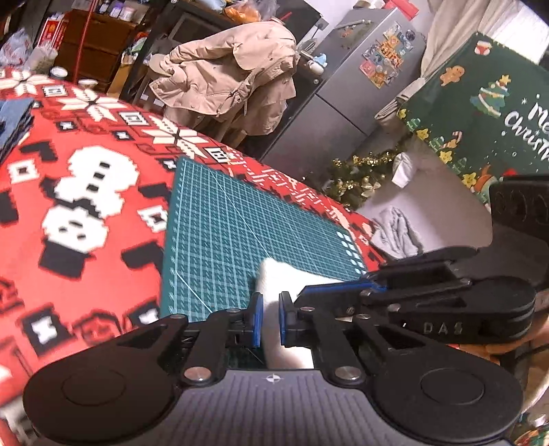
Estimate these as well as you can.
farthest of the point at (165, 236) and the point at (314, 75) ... The point at (314, 75)
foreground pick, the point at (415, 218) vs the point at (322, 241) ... The point at (322, 241)
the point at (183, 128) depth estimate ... 32 cm
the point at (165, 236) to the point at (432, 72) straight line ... 165 cm
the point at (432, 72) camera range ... 104 cm
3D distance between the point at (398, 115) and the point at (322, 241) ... 124 cm
